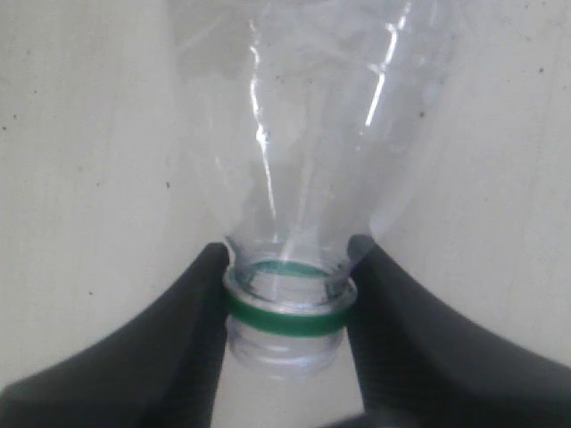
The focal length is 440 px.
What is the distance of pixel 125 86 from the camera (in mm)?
154

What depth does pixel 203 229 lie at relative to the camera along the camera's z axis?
0.154 metres

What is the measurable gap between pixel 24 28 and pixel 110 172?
0.062 meters

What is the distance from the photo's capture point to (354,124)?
13.2 cm

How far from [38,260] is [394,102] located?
148mm

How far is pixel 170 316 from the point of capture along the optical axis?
0.085m

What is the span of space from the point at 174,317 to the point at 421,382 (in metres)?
0.046

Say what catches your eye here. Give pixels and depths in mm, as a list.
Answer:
- bottle (312, 116): 135 mm

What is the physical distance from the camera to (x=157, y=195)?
6.17 inches

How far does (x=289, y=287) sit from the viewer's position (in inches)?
4.12

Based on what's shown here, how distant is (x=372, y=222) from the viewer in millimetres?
136

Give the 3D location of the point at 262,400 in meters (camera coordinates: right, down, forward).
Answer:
(-0.007, 0.073, 0.156)

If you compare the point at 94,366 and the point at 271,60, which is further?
the point at 271,60

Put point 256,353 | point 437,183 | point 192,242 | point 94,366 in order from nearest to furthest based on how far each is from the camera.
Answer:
point 94,366 < point 256,353 < point 437,183 < point 192,242

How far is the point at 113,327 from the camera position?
0.170 m

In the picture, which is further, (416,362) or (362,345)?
(362,345)

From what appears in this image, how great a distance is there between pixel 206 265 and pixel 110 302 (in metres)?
0.079

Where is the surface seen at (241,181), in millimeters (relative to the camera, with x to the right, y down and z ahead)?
(-14, -4, 145)
